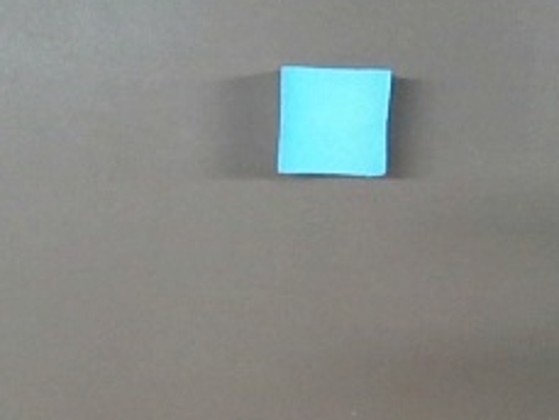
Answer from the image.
the blue block how wide

~5.9 centimetres

